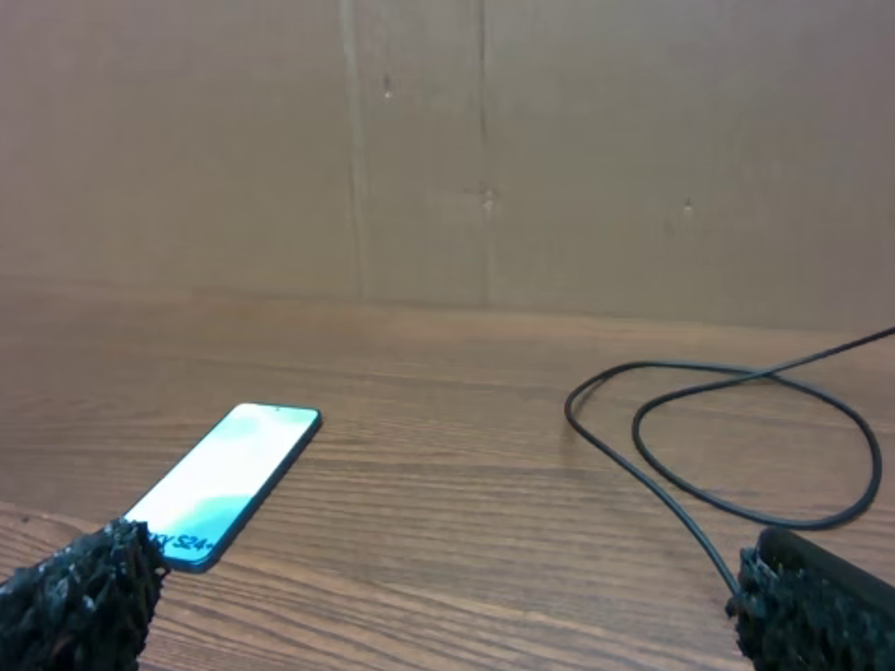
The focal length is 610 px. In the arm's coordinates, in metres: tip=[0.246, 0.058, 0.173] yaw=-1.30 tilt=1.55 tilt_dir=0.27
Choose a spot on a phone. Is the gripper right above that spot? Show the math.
Phone: pixel (195, 511)
Spot straight below the gripper: below the picture
Gap right in the picture ≈ -0.172 m
Gap up in the picture ≈ 0.215 m
Picture right, in the arm's axes = (cos(yaw), sin(yaw)) = (cos(-1.30), sin(-1.30)) = (0.267, -0.964)
Picture up, in the arm's axes = (-sin(yaw), cos(yaw)) = (0.964, 0.267)
Move = gap right × picture right + gap up × picture up = -0.172 × (0.267, -0.964) + 0.215 × (0.964, 0.267) = (0.161, 0.223) m
Goal = tip + move = (0.246, 0.058) + (0.161, 0.223) = (0.407, 0.281) m
Distance to move = √(0.161² + 0.223²) = 0.275 m
Lined up (within 0.02 m)? 0.275 ≥ 0.02, so no
